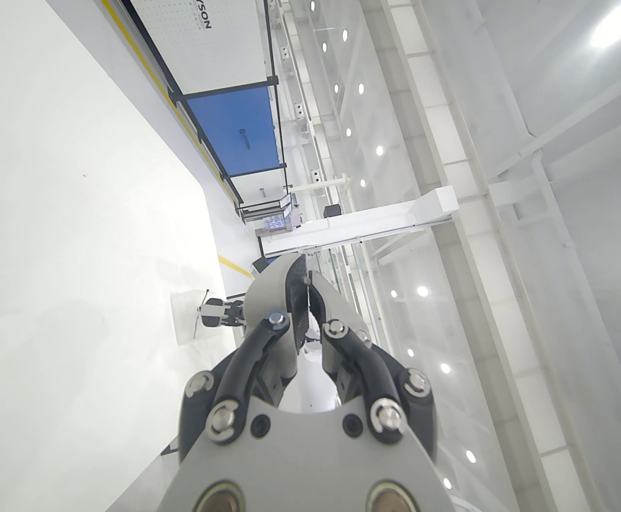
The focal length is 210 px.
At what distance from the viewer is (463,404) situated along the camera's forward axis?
3.468 metres

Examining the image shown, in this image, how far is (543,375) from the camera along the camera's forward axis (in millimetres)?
2740

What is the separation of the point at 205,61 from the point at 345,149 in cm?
372.1

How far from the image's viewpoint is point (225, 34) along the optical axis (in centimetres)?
132.6

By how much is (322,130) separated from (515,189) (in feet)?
11.853

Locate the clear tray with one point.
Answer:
[184,320]

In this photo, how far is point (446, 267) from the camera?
3.496 m

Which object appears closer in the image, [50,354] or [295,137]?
[50,354]

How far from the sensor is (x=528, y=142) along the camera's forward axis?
2592mm

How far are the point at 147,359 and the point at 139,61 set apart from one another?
1909 mm

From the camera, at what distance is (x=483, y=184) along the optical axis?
322.0 centimetres

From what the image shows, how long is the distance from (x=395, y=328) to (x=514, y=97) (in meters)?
3.976

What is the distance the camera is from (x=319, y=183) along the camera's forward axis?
4376 millimetres

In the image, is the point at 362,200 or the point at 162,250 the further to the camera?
the point at 362,200

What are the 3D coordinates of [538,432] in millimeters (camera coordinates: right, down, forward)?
(2841, 2077, 2627)

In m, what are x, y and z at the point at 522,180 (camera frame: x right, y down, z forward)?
(2.770, -1.058, 2.769)

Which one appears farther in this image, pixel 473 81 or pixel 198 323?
pixel 473 81

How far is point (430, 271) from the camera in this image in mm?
3708
